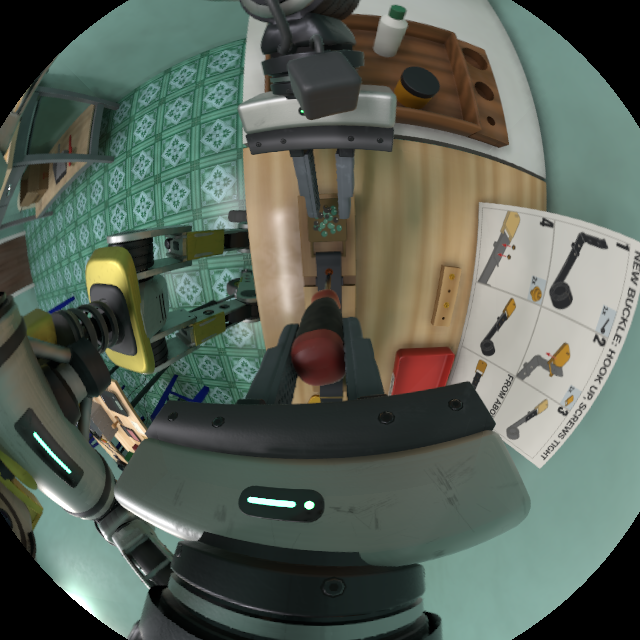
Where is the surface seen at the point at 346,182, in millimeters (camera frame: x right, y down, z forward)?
(23, -121, 172)

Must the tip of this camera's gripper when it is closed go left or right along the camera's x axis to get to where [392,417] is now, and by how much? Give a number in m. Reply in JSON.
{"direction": "right", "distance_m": 0.018}

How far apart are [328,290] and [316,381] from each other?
0.09m

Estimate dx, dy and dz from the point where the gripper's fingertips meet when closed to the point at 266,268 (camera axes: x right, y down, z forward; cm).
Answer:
(-9.1, -9.5, 20.9)

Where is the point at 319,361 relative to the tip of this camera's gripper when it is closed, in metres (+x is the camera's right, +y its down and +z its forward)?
(-0.002, 0.012, -0.039)

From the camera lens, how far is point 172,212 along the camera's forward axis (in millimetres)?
1035

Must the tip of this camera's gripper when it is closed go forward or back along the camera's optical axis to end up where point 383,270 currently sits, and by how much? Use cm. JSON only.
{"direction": "forward", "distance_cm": 19.9}

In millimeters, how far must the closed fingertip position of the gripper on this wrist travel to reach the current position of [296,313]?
245

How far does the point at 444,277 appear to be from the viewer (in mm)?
333

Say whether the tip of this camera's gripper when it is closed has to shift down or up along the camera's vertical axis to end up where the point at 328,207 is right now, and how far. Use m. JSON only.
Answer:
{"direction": "up", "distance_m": 0.162}

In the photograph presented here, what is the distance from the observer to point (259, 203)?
1.033ft

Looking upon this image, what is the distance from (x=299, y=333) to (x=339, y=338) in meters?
0.02

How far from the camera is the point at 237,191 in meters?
0.99

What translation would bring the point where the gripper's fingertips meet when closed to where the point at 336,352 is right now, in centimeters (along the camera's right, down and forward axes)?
(0.7, 0.8, -3.8)

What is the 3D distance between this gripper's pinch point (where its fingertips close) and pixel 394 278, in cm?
24.9

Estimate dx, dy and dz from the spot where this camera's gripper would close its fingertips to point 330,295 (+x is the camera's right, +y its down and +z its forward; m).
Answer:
(0.007, -0.029, 0.033)

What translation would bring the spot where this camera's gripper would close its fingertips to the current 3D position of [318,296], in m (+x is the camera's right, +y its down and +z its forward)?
(-0.003, -0.029, 0.035)

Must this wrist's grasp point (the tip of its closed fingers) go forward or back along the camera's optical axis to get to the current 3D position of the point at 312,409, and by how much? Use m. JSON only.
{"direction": "back", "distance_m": 0.090}

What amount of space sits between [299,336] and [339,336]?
22 mm

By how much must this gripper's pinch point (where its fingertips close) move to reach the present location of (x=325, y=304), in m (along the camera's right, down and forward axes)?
(0.002, -0.020, 0.004)
